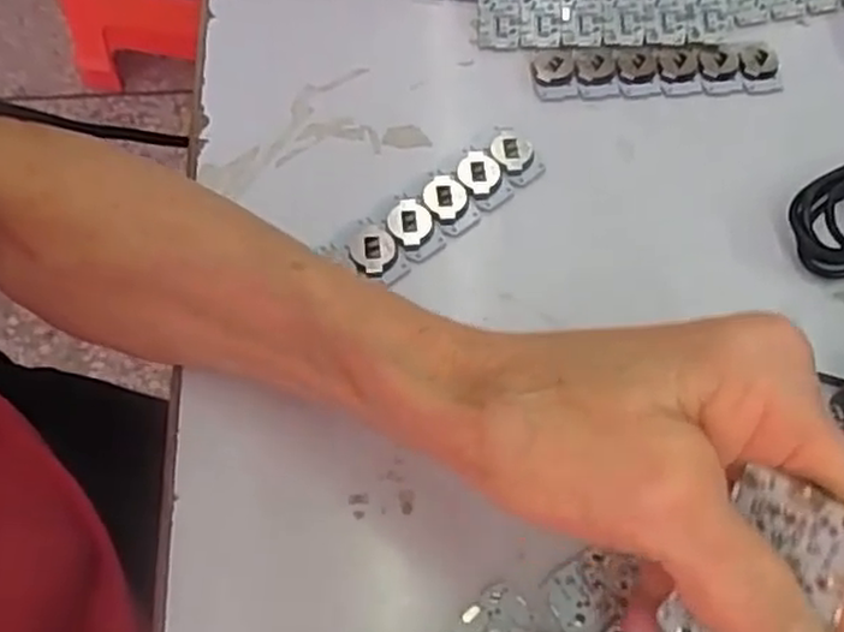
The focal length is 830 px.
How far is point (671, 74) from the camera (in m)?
0.356
